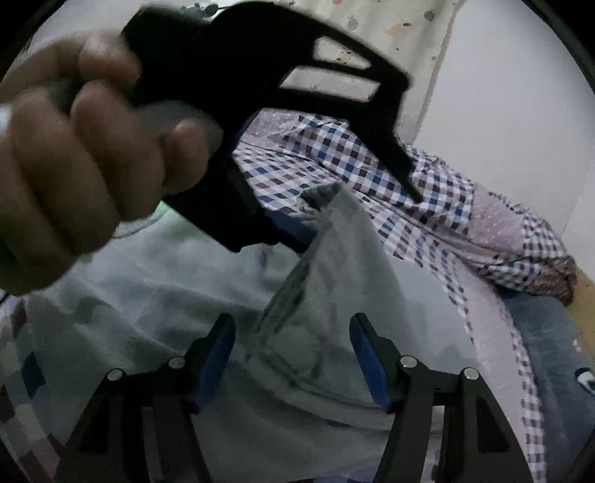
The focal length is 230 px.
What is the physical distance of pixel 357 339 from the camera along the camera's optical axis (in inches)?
4.17

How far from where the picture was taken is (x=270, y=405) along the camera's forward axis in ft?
0.393

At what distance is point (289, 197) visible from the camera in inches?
16.97

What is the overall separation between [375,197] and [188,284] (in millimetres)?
612

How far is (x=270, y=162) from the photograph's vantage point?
557 millimetres

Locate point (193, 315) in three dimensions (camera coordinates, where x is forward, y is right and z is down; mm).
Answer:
(149, -70, 41)

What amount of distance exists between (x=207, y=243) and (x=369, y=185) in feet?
1.891

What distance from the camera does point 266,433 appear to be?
0.106m

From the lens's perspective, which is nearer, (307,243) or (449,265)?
(307,243)

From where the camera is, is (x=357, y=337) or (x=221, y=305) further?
(x=221, y=305)

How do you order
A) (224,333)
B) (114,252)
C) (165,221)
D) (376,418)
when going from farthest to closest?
(165,221) > (114,252) > (376,418) > (224,333)

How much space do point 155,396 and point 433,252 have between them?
2.120 ft

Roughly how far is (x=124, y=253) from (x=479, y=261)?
2.737 feet

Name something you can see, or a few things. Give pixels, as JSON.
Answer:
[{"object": "garment", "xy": [327, 282]}, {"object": "curtain", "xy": [391, 22]}]

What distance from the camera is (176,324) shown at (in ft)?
0.454

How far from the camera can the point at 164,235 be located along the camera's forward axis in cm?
18.7

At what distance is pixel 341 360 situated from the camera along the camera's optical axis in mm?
139

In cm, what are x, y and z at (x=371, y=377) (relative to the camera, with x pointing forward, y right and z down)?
(8.3, 3.3, 5.0)
